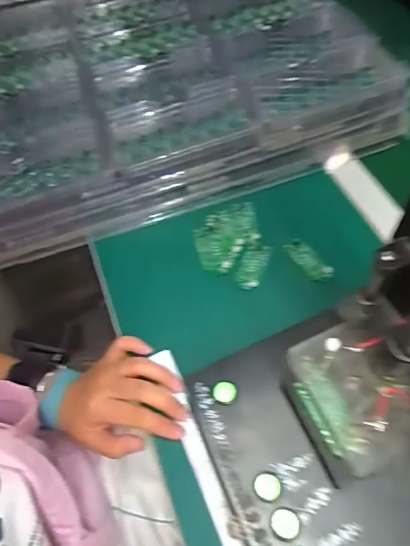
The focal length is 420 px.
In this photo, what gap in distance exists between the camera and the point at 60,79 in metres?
0.555

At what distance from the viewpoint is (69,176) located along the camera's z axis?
1.530 feet

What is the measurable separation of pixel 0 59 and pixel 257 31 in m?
0.364

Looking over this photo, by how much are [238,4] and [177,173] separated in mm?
329

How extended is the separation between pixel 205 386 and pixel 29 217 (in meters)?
0.260

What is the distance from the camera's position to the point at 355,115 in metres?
0.463

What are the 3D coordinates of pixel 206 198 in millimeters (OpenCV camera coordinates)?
(3, -89, 490)

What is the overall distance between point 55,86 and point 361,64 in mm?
396

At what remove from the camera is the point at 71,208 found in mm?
450

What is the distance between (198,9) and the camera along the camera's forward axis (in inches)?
23.61

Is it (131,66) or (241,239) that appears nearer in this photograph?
(241,239)

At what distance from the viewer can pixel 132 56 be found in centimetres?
55.7

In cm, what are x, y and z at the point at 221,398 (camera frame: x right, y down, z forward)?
(1.3, 9.4, 32.1)

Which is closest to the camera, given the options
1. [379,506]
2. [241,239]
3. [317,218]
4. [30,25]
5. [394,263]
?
[394,263]

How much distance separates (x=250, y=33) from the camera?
21.83 inches

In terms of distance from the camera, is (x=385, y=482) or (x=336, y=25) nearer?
(x=385, y=482)

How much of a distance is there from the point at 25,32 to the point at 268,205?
0.449 metres

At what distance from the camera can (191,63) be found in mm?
540

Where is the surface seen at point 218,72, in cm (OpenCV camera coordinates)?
(1.9, -26.1, 52.5)

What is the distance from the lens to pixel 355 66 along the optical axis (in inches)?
19.52

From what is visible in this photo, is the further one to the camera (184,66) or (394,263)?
(184,66)

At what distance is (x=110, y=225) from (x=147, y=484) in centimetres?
29.8

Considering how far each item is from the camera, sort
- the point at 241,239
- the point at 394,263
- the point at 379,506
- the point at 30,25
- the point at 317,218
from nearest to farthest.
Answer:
1. the point at 394,263
2. the point at 379,506
3. the point at 241,239
4. the point at 317,218
5. the point at 30,25
